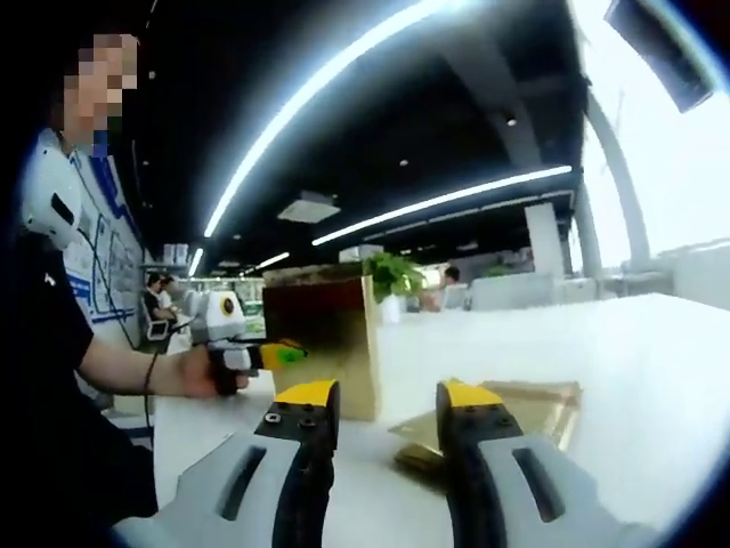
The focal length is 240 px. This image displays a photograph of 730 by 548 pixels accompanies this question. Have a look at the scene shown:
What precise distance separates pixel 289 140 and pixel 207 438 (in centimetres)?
324.4

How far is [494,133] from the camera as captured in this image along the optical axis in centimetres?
265.6

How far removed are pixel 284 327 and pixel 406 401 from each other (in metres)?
0.17

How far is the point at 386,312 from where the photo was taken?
105.5 cm

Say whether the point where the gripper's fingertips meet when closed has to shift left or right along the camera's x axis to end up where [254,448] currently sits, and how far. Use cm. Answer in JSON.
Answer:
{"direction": "left", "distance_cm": 5.1}

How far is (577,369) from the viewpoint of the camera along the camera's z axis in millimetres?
246

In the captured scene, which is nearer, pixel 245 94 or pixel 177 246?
pixel 245 94

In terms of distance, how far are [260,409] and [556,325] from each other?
0.68 m

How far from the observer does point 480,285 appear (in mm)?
1236

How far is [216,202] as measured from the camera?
3569mm

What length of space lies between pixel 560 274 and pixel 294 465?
5978 millimetres

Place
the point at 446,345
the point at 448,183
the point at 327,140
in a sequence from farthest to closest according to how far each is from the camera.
the point at 448,183, the point at 327,140, the point at 446,345

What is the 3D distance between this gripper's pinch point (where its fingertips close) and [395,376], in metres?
0.27

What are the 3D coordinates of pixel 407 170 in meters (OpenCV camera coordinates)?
(0.376, -1.636, 3.603)

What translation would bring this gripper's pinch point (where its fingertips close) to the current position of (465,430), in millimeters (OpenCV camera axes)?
(17, -1, -60)

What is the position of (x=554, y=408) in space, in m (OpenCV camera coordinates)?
(0.154, 0.121, 0.153)

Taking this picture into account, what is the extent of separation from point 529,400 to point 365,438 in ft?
0.54

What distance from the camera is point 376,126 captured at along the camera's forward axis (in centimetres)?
257.6

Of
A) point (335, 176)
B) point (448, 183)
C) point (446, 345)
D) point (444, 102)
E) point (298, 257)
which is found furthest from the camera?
point (298, 257)

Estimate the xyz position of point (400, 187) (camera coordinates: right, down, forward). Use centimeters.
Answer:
(29.9, -152.6, 412.2)

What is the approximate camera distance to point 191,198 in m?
3.18

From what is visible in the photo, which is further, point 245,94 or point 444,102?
point 444,102

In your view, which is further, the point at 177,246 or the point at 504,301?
the point at 177,246

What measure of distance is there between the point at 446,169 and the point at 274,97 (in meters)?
2.78

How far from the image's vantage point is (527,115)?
2216 mm

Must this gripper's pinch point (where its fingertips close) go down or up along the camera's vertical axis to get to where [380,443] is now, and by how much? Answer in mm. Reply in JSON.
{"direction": "down", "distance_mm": 101}

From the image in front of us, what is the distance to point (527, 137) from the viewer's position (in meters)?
2.65
